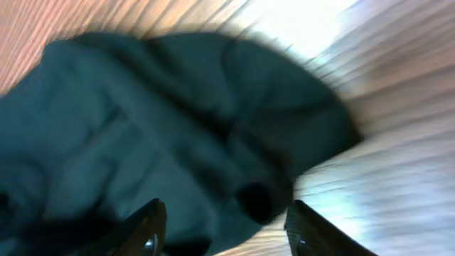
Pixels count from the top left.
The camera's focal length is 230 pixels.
Question: Left or right of the claw is the black fabric at column 182, row 118?
Answer: left

Question: Going 1 inch along the direction the fingers point: short of the black fabric at column 182, row 118 still? Reply YES or NO.
Answer: YES

Question: To aim at the black fabric at column 182, row 118, must I shift up or down in what my camera sees?
Answer: up

